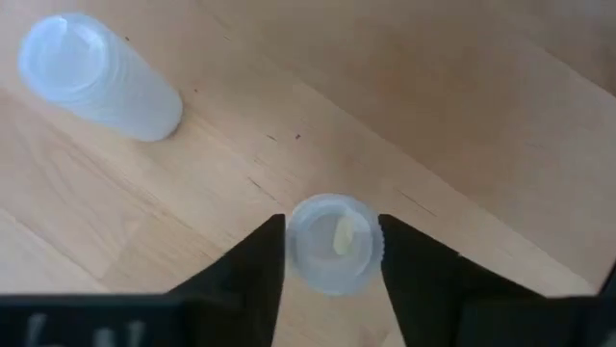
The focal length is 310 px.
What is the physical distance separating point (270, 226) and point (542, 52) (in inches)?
7.11

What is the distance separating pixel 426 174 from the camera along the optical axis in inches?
6.39

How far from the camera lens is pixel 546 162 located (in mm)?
164

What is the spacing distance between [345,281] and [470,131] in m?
0.115

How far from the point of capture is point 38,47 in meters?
0.102

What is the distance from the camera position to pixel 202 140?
16.2 cm

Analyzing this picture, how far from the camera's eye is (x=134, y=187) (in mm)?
159

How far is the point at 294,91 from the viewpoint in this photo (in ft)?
0.544

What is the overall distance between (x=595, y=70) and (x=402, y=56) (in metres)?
0.106

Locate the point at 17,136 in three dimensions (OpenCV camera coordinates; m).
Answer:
(-0.149, -0.019, 0.160)

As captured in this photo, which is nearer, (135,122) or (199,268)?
(135,122)

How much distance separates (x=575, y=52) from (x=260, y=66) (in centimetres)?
17.2

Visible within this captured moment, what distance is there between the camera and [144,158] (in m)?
0.161

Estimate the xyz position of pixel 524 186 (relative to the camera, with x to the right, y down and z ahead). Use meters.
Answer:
(0.114, 0.007, 0.162)

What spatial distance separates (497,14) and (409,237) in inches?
6.21

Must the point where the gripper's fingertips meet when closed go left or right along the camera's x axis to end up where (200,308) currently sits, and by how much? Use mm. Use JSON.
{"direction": "left", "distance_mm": 23}

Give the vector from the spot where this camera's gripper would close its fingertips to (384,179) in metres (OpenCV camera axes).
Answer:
(0.029, -0.015, 0.052)

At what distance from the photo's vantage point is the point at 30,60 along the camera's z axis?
3.99 inches

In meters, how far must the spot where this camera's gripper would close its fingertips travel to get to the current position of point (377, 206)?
0.057

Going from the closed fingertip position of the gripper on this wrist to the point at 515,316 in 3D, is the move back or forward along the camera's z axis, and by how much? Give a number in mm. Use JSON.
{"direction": "back", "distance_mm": 64}

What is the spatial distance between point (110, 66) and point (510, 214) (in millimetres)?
189

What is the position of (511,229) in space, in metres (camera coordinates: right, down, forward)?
(0.105, 0.029, 0.160)

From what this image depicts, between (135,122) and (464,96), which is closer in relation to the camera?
(135,122)

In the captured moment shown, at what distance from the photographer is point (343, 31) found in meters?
0.170
